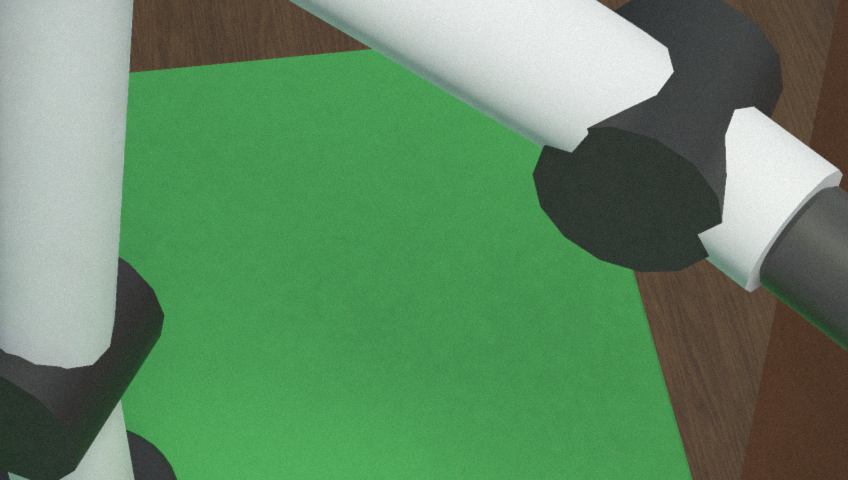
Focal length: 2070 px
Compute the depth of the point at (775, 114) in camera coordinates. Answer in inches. 96.4 inches
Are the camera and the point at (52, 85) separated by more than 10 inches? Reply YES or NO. YES
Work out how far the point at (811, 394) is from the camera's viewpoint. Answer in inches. 61.7 inches
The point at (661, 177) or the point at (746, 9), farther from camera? the point at (746, 9)
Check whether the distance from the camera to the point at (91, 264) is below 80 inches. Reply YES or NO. YES
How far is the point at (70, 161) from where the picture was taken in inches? 32.6 inches
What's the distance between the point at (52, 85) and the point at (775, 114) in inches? 69.0 inches
